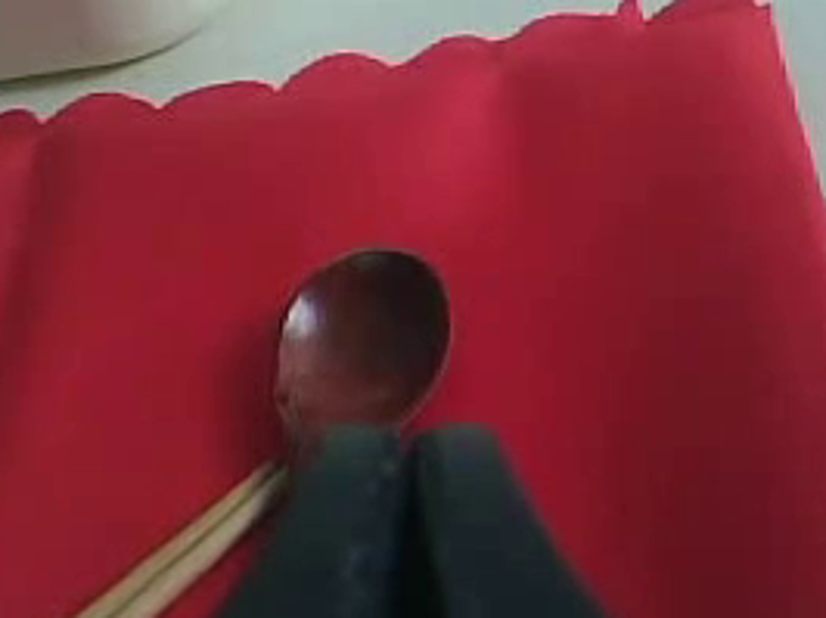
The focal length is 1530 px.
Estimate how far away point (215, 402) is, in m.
0.356
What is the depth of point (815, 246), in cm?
34.5
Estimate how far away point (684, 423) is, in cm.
31.8
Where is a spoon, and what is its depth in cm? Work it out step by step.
Position in the image: (367, 336)
Edges: (277, 352), (448, 352)
Size in the image = 448 - 277 = 171 px
Physical size ≈ 4.0 cm
Distance = focal length × physical size / size in the image = 1530 × 4.0 / 171 = 35.8 cm
